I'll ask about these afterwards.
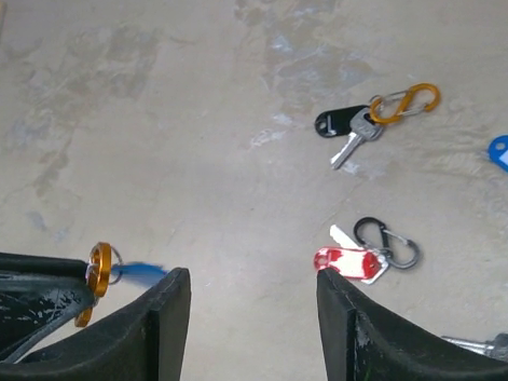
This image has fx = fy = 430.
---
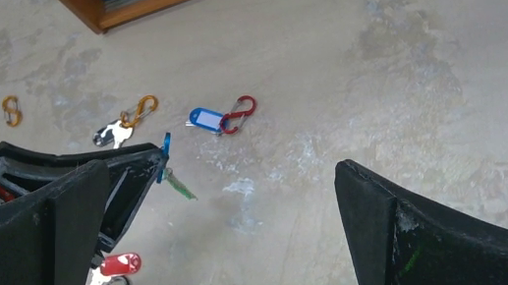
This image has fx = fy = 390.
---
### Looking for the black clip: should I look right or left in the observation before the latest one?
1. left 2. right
2

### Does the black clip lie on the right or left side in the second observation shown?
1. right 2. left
2

